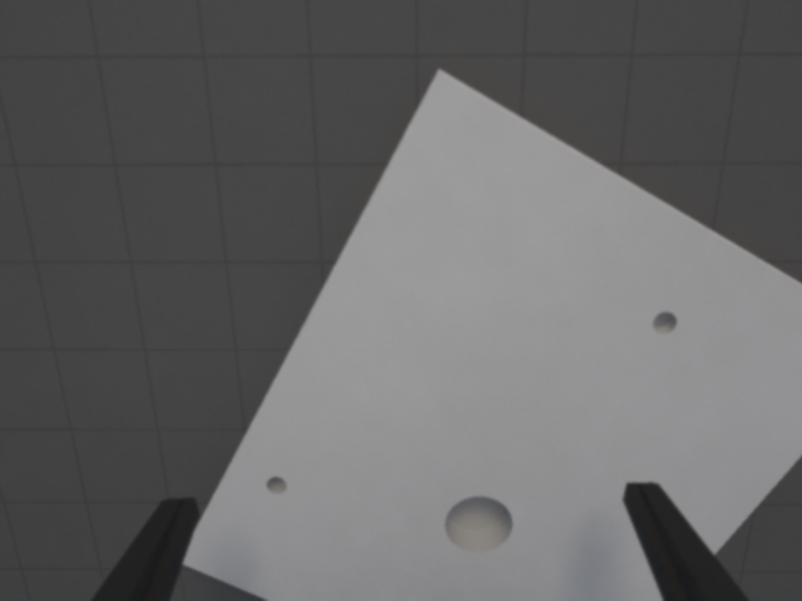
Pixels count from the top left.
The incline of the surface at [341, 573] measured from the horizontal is 0 degrees.
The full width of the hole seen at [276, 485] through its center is 0.5 centimetres.
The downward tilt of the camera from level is 70 degrees.
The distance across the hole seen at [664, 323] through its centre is 0.5 centimetres.
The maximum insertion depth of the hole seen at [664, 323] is 0.4 centimetres.
